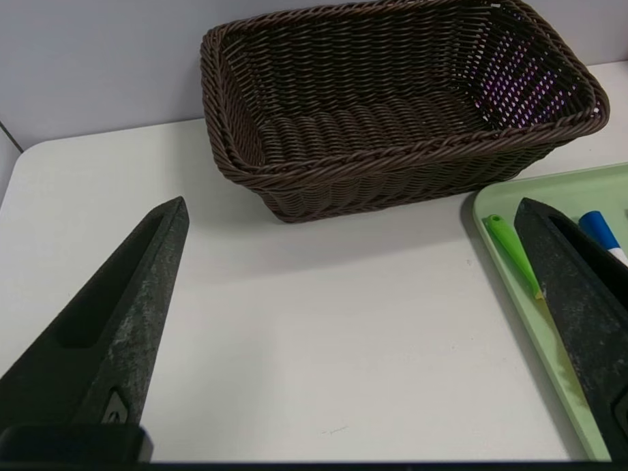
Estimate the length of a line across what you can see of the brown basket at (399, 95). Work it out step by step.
Real size ≈ 29.5 cm
Opposite edges: (207, 130), (587, 69)
Apparent size = sqrt((587 - 207)^2 + (130 - 69)^2) = 385 px
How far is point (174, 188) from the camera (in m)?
0.426
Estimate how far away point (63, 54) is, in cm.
41.1
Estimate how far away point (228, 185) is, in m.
0.424
